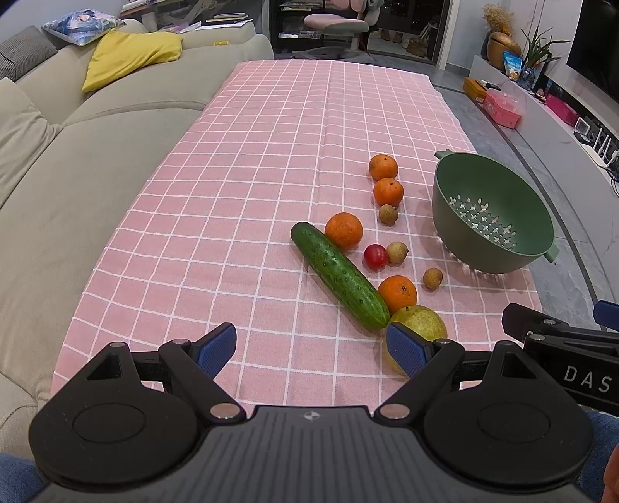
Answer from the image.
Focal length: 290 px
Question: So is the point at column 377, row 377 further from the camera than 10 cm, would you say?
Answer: yes

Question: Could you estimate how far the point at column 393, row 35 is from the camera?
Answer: Roughly 291.7 cm from the viewpoint.

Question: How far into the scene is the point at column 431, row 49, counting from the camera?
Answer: The point at column 431, row 49 sits about 238.2 cm away.

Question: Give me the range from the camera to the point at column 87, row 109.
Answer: Depth: 67.8 cm.

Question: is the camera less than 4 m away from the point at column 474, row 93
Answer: yes

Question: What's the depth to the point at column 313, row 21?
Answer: Somewhere near 159.6 cm.

